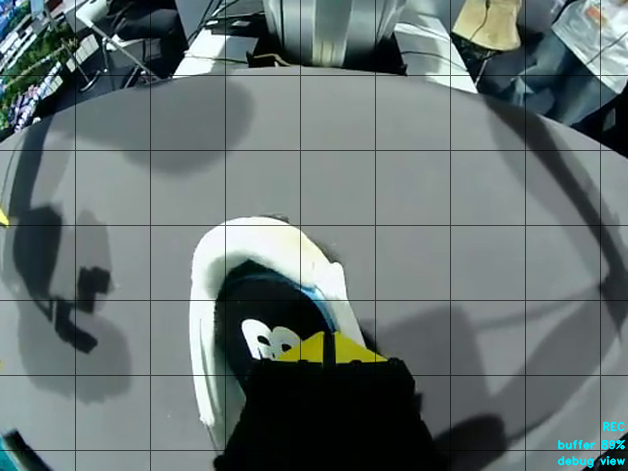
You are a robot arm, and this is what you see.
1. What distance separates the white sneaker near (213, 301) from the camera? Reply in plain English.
The range from the camera to the white sneaker near (213, 301) is 11.8 centimeters.
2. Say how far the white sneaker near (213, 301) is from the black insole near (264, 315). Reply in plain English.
As the crow flies, the white sneaker near (213, 301) to the black insole near (264, 315) is 2.5 centimeters.
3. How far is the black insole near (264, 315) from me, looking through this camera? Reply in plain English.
The black insole near (264, 315) lies at roughly 11.9 centimeters from the camera.
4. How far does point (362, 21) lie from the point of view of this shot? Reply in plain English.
Seen from the camera, point (362, 21) lies at a depth of 44.7 centimeters.
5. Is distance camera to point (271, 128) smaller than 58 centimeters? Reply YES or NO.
YES
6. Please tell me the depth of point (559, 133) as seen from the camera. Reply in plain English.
From the viewpoint of this photo, point (559, 133) is 26.6 centimeters away.
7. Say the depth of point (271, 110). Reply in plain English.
Point (271, 110) appears at a camera distance of 25.3 centimeters.
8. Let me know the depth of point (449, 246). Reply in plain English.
In camera coordinates, point (449, 246) has a depth of 21.2 centimeters.
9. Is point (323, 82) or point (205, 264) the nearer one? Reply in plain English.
Checking point (323, 82) against point (205, 264), the one with less depth is point (205, 264).
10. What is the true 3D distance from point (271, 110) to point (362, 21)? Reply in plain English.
Going straight from point (271, 110) to point (362, 21) covers 41.6 centimeters.
